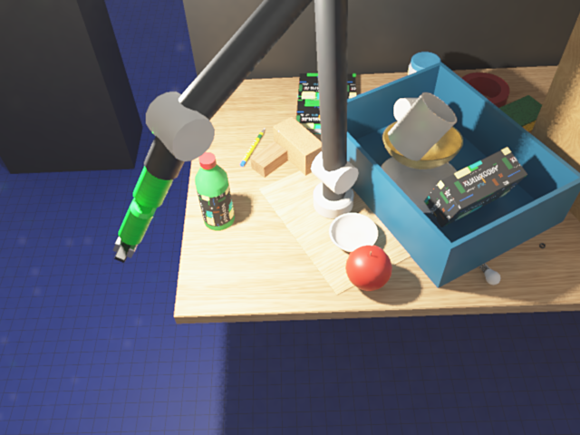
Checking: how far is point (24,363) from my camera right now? 1593 mm
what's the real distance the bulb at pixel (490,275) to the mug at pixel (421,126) 289 mm
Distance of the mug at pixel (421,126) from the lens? 1024 mm
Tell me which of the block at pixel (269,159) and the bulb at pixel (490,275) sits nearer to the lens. the bulb
